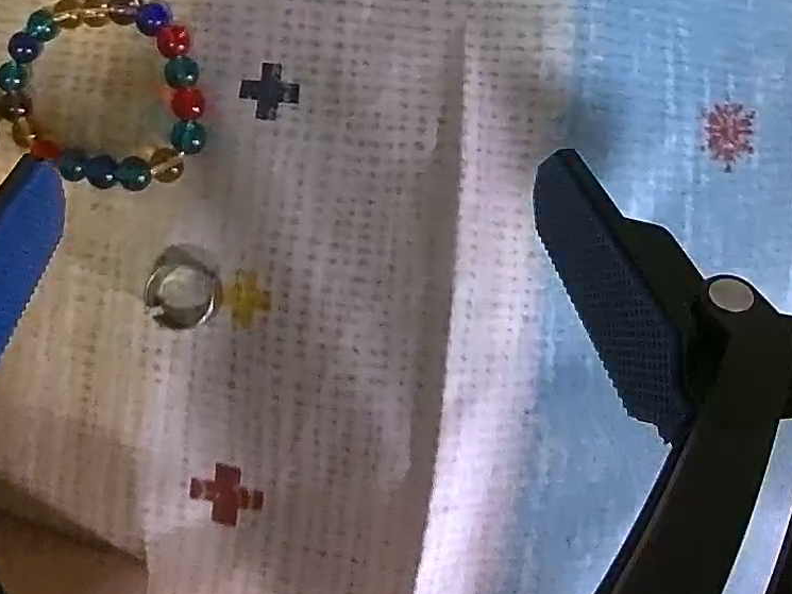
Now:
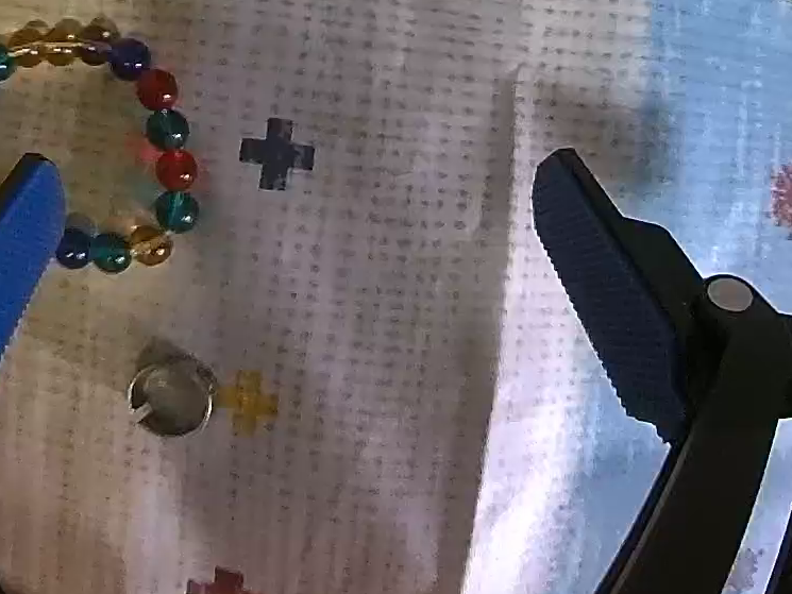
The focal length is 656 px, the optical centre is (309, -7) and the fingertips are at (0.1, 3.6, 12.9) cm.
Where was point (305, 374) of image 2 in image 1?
[292, 271]
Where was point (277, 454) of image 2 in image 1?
[270, 345]
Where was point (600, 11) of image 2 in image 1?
out of view
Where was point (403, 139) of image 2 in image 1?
[371, 76]
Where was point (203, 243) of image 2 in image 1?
[209, 163]
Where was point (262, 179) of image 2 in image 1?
[258, 111]
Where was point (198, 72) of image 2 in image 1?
[206, 28]
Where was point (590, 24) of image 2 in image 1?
out of view
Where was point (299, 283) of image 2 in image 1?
[286, 194]
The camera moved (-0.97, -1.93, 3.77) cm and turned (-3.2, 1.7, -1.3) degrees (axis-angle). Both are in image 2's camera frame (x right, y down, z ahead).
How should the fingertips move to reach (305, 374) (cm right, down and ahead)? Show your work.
In image 1: (292, 271)
Lens distortion: too large to triangulate
Depth ≈ 12.5 cm
Right of the camera ≈ -0.1 cm
Down from the camera ≈ 8.3 cm
Offset = (right, down, depth) − fingertips = (-0.1, 8.3, 12.5) − (0.1, 3.6, 12.9) = (-0.2, 4.7, -0.4) cm
If I closed now, would that point be between the fingertips? no
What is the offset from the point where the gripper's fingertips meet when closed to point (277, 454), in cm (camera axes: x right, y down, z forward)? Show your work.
In image 1: (270, 345)
Lens distortion: too large to triangulate
Depth ≈ 11.8 cm
Right of the camera ≈ -0.7 cm
Down from the camera ≈ 10.2 cm
Offset = (right, down, depth) − fingertips = (-0.7, 10.2, 11.8) − (0.1, 3.6, 12.9) = (-0.8, 6.6, -1.1) cm
If I closed now, would that point be between the fingertips? no
